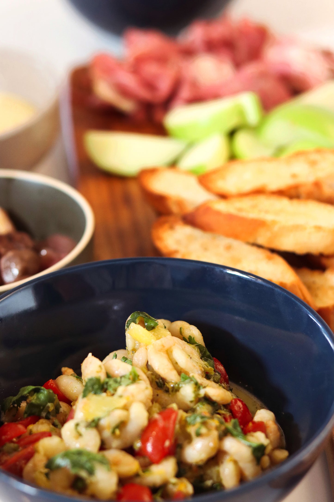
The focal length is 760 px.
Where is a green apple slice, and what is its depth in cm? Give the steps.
Pixel: (130, 150)
Edges: (86, 149), (181, 152)
Apparent span = √((181 − 86)² + (152 − 149)²) = 95 px
Physical span ≈ 6.7 cm
Depth = focal length × physical span ÷ apparent span = 760 × 6.7 ÷ 95 = 53.6 cm
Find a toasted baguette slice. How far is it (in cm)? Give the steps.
Pixel: (224, 253)
Edges: (153, 228), (311, 297)
Apparent span = √((311 − 153)² + (297 − 228)²) = 172 px
Physical span ≈ 9.4 cm
Depth = focal length × physical span ÷ apparent span = 760 × 9.4 ÷ 172 = 41.5 cm
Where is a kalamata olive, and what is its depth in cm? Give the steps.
Pixel: (58, 243)
Edges: (39, 243), (75, 244)
Apparent span = √((75 − 39)² + (244 − 243)²) = 36 px
Physical span ≈ 2.0 cm
Depth = focal length × physical span ÷ apparent span = 760 × 2.0 ÷ 36 = 42.2 cm
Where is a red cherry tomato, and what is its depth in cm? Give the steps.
Pixel: (159, 435)
Edges: (151, 461), (170, 408)
Apparent span = √((170 − 151)² + (461 − 408)²) = 56 px
Physical span ≈ 2.1 cm
Depth = focal length × physical span ÷ apparent span = 760 × 2.1 ÷ 56 = 28.5 cm
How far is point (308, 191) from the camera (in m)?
0.439
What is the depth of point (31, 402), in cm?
31.2
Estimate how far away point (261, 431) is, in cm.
30.6
